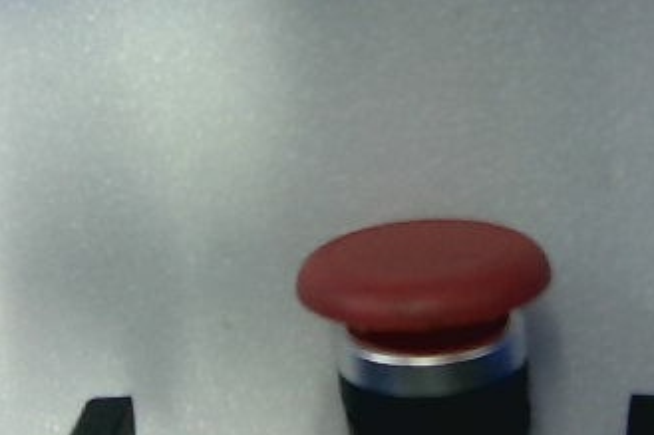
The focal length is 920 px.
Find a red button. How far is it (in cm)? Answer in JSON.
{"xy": [414, 285], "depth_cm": 13.0}
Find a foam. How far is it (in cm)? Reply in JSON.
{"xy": [118, 136], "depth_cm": 16.2}
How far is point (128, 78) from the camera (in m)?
0.16
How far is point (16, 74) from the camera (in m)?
0.16
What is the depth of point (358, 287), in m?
0.13
